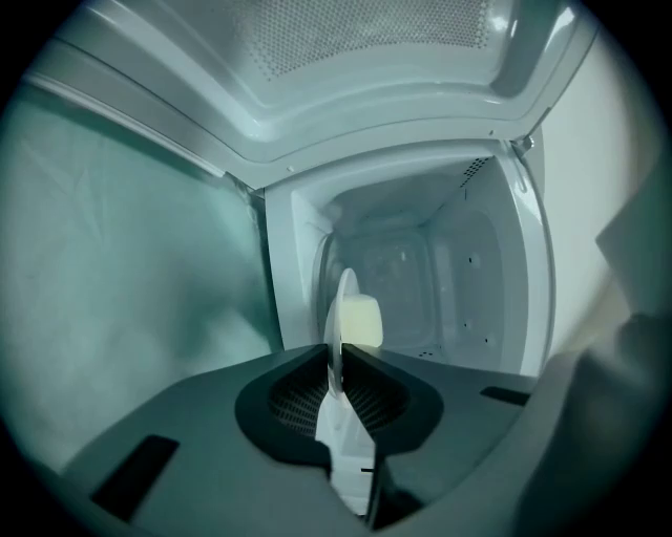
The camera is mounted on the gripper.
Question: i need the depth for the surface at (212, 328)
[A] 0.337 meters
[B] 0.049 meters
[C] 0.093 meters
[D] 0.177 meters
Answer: C

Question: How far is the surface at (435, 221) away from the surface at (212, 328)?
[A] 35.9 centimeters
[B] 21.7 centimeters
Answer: A

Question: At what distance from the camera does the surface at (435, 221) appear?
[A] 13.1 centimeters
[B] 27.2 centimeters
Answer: B

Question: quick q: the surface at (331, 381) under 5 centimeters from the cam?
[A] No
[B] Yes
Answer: A

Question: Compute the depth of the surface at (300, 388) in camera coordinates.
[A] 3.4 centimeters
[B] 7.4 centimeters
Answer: B

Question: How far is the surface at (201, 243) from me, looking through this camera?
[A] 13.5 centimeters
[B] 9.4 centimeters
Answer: B

